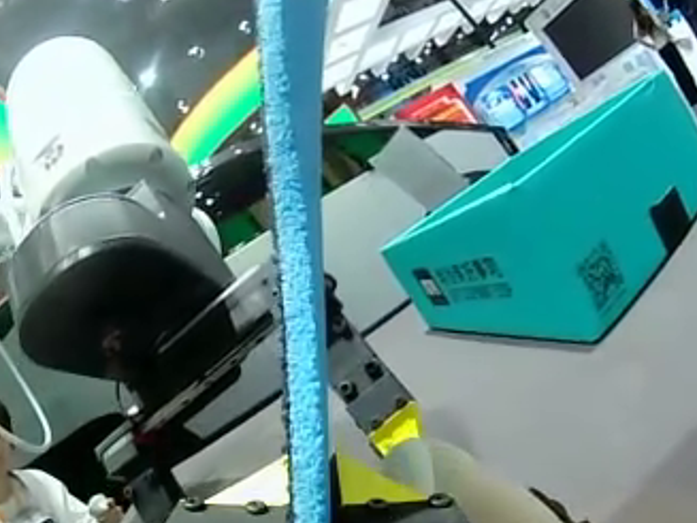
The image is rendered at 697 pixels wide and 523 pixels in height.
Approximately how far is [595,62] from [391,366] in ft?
22.907

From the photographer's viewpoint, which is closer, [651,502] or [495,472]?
[651,502]

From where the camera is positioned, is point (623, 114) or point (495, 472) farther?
point (623, 114)

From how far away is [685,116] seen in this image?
1.224ft

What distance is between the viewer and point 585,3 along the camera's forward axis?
5.195 metres

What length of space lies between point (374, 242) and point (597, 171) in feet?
7.659

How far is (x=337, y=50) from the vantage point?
7035mm

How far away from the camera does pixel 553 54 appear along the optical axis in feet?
20.843

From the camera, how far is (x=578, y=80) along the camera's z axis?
20.151ft

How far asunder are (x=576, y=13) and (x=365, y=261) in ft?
18.993

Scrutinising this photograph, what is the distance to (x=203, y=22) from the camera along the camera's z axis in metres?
5.608

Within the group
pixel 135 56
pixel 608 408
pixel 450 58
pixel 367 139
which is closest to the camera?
pixel 608 408

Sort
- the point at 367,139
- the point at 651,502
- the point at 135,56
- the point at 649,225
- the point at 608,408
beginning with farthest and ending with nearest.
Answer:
the point at 135,56 > the point at 367,139 > the point at 649,225 > the point at 608,408 > the point at 651,502

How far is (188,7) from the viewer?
5.238 meters

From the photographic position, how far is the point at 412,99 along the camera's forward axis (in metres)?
7.157

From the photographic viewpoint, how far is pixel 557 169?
1.042ft

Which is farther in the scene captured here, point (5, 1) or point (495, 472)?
point (5, 1)

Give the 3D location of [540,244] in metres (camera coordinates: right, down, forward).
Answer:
(0.145, -0.015, 0.321)

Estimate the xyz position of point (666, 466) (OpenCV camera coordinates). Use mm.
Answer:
(155, 93, 160)

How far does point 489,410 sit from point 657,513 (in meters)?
0.197

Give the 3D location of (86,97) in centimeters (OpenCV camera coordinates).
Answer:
(-14.8, -9.8, 21.7)

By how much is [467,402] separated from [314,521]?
333 mm

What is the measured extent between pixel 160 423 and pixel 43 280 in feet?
0.285
